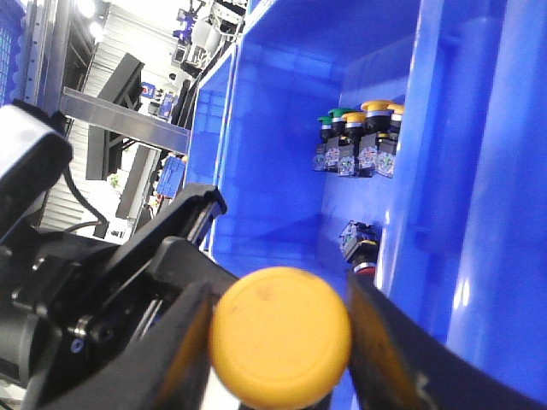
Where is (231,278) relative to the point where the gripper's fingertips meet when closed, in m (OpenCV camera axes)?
(-0.020, 0.002, 0.056)

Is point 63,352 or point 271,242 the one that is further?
point 271,242

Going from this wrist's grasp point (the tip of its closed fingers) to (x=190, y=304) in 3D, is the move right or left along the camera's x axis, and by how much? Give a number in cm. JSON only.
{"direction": "left", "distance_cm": 2.1}

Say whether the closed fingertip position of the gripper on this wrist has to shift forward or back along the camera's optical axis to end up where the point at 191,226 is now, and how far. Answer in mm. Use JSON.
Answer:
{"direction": "forward", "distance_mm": 77}

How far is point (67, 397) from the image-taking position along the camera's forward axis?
0.218ft

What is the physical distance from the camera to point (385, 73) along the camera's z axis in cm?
48.7

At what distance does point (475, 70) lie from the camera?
0.160 m

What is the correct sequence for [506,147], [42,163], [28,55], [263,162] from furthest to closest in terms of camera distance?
[28,55] > [263,162] > [42,163] > [506,147]

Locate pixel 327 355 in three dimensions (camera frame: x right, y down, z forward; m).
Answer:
(0.011, 0.035, 0.093)

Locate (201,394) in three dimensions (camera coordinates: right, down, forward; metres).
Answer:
(-0.017, 0.046, 0.097)

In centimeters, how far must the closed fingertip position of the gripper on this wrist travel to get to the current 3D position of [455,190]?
8.4

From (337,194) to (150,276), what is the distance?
406mm

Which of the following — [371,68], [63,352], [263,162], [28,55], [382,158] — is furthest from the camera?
[28,55]

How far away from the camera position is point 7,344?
15.3cm

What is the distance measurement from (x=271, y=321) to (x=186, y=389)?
0.076ft

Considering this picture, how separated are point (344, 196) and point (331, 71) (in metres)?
0.185

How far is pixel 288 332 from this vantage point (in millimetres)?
96

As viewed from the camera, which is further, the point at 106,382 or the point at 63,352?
the point at 63,352

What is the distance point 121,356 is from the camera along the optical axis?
0.260 feet

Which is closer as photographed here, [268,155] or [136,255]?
[136,255]

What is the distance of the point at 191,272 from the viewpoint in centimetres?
17.4

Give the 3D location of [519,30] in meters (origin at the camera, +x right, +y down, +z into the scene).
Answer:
(0.070, -0.048, 0.121)

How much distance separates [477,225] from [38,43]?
3.791ft

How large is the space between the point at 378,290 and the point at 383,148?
1.133 feet

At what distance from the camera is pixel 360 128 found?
485mm

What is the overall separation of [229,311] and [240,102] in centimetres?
49.7

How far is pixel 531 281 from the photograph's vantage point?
0.371 feet
